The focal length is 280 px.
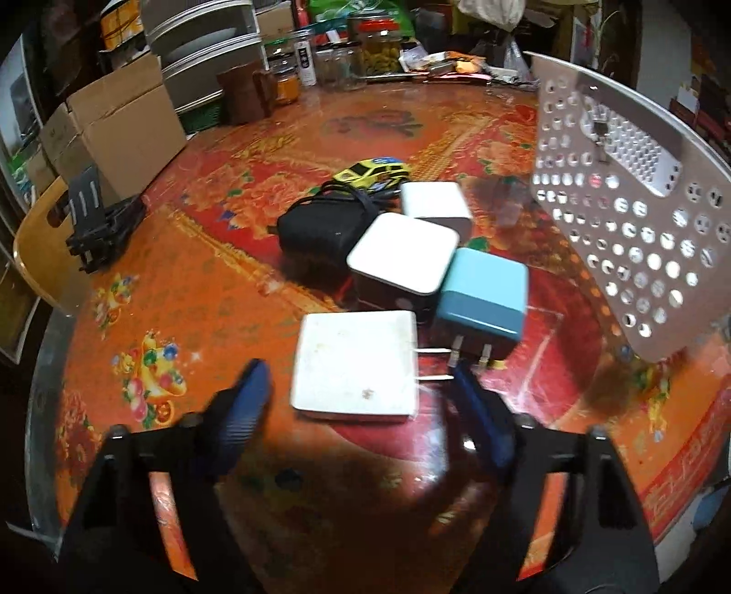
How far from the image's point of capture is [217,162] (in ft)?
1.06

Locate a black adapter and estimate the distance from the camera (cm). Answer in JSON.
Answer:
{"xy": [320, 226], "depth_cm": 14.8}

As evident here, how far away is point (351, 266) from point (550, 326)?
12.2cm

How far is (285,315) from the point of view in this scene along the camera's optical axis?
165mm

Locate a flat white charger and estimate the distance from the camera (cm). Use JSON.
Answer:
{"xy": [357, 363], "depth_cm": 11.1}

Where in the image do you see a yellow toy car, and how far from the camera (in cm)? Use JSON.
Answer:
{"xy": [373, 172], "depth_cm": 19.3}

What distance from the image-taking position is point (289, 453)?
116 millimetres

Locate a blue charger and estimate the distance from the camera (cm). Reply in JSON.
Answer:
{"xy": [482, 299], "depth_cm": 11.6}

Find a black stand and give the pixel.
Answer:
[98, 220]

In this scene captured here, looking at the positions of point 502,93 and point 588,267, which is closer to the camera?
point 588,267

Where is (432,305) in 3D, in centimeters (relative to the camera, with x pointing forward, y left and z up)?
(12.9, -3.5, -0.9)

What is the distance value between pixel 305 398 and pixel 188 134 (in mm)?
621

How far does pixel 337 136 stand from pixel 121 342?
0.32 m

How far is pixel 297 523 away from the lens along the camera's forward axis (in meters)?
0.09

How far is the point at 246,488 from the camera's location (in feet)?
0.34

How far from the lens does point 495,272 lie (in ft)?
0.41

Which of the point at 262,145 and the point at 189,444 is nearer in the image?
the point at 189,444

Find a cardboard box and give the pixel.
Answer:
(119,133)

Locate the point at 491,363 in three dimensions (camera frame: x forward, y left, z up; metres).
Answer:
(0.131, -0.070, -0.040)

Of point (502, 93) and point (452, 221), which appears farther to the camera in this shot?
point (502, 93)

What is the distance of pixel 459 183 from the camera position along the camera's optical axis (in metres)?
0.23

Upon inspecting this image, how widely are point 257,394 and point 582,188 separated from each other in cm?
20.6

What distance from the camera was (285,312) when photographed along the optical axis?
0.544 feet
